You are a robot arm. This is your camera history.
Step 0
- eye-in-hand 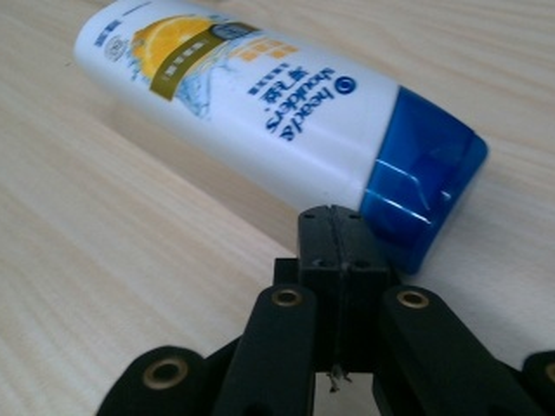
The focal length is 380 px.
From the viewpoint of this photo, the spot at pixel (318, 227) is 9.0 centimeters away.
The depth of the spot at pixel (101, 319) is 13.5 centimeters.
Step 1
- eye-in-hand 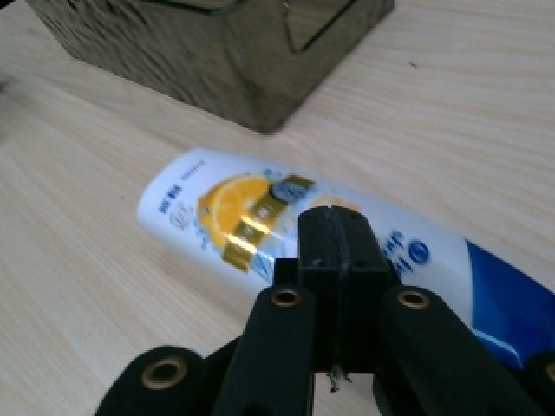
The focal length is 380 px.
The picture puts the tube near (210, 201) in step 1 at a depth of 16.0 centimeters.
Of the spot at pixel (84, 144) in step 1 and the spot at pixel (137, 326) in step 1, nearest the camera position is the spot at pixel (137, 326) in step 1.
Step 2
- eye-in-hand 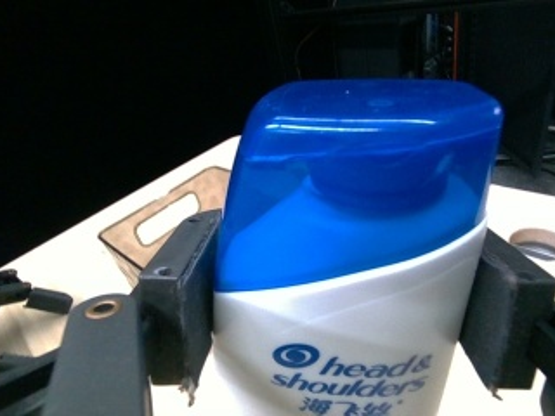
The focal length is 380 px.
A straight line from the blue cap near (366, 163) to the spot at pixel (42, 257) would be 58.2 centimeters long.
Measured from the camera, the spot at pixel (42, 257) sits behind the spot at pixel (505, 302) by 46.0 centimeters.
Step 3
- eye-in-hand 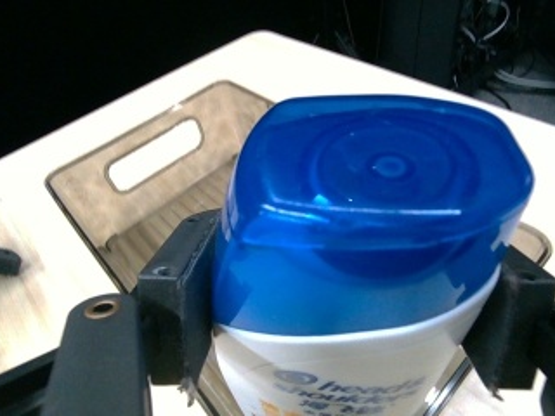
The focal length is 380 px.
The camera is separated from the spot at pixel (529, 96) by 143.6 centimeters.
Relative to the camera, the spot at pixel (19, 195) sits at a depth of 38.1 centimeters.
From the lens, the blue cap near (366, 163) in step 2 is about 5.9 centimeters away.
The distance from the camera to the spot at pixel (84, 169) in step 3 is 27.5 centimeters.
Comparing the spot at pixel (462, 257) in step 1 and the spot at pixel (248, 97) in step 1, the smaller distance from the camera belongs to the spot at pixel (462, 257) in step 1.
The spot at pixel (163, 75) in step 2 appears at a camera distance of 114.5 centimeters.
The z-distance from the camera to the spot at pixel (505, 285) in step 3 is 6.9 centimeters.
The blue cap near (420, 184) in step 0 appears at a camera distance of 10.4 centimeters.
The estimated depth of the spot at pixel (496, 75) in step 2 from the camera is 144.8 centimeters.
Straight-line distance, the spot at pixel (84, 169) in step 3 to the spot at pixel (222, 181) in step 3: 11.3 centimeters.
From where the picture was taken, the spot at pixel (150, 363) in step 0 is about 5.8 centimeters away.
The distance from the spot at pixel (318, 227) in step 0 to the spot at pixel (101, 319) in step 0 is 9.2 centimeters.
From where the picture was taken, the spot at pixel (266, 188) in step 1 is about 15.7 centimeters away.
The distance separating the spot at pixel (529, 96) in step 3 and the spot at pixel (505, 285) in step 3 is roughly 172.5 centimeters.
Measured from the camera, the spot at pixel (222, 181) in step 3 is 34.3 centimeters away.
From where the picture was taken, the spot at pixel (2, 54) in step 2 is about 87.4 centimeters away.
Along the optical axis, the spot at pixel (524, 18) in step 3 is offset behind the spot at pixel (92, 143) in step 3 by 101.6 centimeters.
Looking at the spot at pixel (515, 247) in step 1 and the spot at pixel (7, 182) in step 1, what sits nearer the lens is the spot at pixel (515, 247) in step 1.
